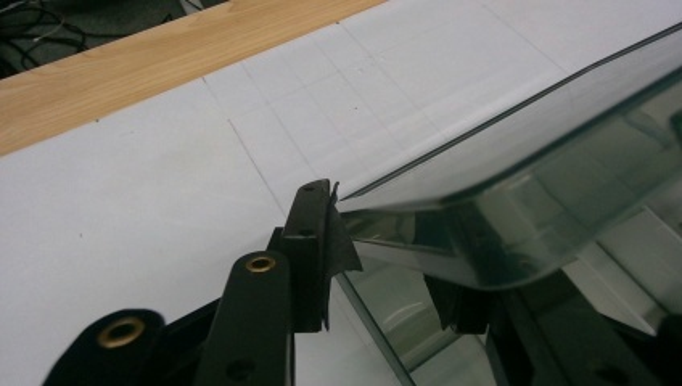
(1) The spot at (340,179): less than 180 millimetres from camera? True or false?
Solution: false
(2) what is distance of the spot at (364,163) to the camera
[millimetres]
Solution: It's roughly 231 millimetres from the lens.
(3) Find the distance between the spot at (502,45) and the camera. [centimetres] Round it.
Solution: Roughly 28 centimetres from the viewpoint.
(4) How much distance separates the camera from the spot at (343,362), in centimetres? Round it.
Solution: Its depth is about 18 centimetres.
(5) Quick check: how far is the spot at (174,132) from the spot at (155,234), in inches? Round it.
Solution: ~3 inches
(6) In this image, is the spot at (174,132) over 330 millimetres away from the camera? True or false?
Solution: false
